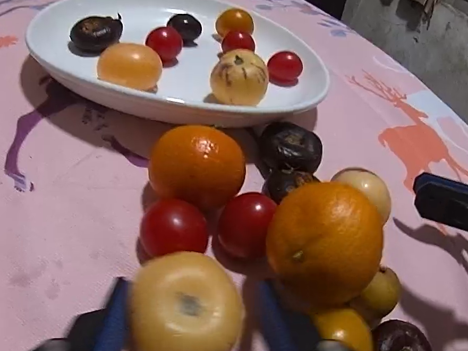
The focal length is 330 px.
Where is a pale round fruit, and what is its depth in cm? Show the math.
Position in the image: (186, 306)
Endpoints: (130, 315), (244, 307)
Size in the image = √((244 - 130)² + (315 - 307)²) = 114 px
True size ≈ 3.9 cm
Distance = focal length · true size / size in the image = 330 · 3.9 / 114 = 11.3 cm
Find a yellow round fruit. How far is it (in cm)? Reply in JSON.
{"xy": [239, 78], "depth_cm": 19.5}
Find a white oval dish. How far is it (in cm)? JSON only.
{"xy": [179, 102], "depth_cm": 16.3}
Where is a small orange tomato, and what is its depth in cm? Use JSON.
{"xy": [232, 20], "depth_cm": 28.7}
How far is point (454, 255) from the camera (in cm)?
18.2
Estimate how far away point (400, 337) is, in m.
0.117
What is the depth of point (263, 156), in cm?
19.2
